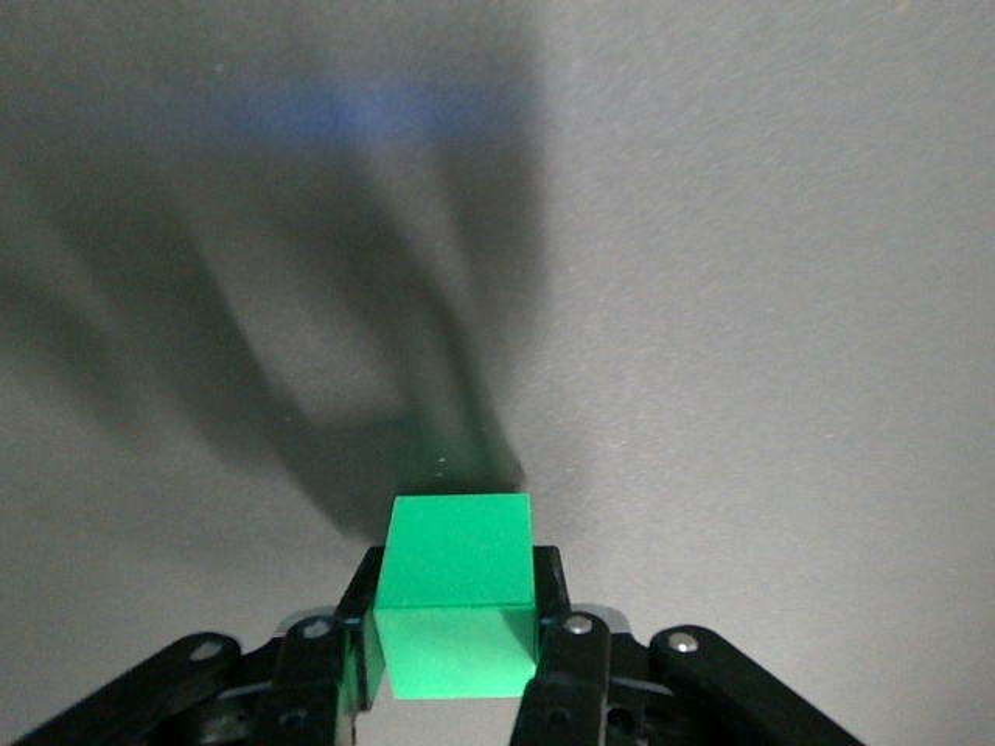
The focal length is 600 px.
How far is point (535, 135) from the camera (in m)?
0.112
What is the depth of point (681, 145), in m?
0.117
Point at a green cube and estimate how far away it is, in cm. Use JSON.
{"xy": [457, 594], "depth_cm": 12.9}
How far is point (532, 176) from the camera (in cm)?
11.6
